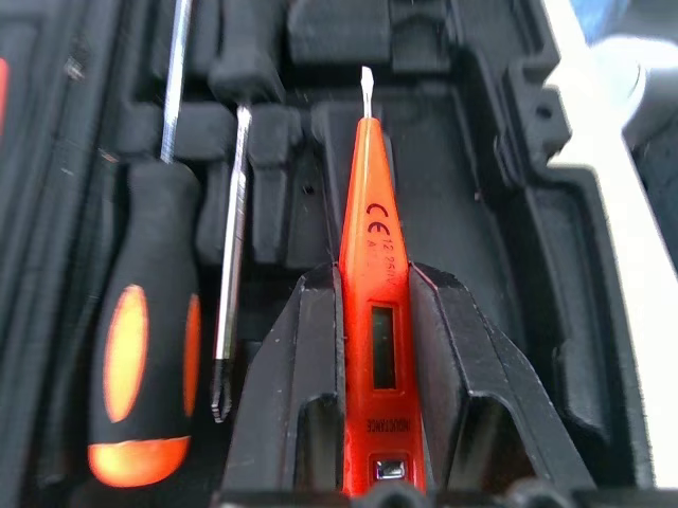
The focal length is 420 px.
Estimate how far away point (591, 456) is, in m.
0.096
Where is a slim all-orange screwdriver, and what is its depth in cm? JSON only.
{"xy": [374, 296], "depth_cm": 9.0}
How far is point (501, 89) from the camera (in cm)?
12.8
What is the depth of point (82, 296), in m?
0.105
